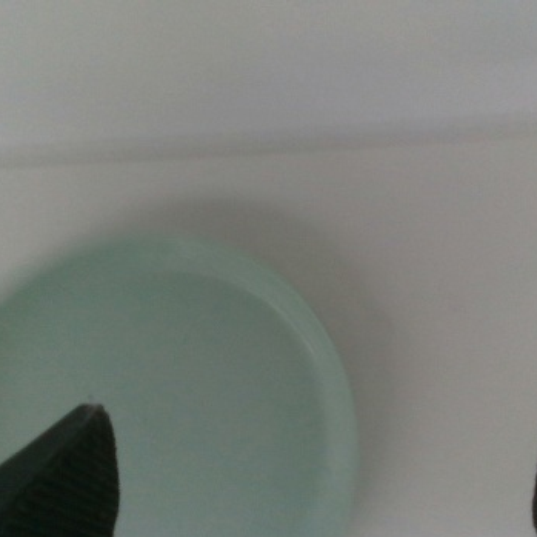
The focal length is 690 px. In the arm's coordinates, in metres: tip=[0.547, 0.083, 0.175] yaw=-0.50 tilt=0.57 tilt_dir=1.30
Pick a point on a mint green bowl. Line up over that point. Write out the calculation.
Mint green bowl: at (160, 330)
Spot straight below the gripper: (363, 433)
Error right in the picture ≈ -0.089 m
Error up in the picture ≈ 0.044 m
Picture right, in the arm's axes = (cos(yaw), sin(yaw)) = (cos(-0.50), sin(-0.50)) = (0.878, -0.479)
Picture up, in the arm's axes = (-sin(yaw), cos(yaw)) = (0.479, 0.878)
Move = error right * picture right + error up * picture up = -0.089 * (0.878, -0.479) + 0.044 * (0.479, 0.878) = (-0.057, 0.081) m
Goal = tip + move = (0.547, 0.083) + (-0.057, 0.081) = (0.490, 0.164) m
Length of the move = sqrt((-0.057)^2 + 0.081^2) = 0.099 m
Lined up to begin with (within 0.02 m)? 0.099 >= 0.02, so no
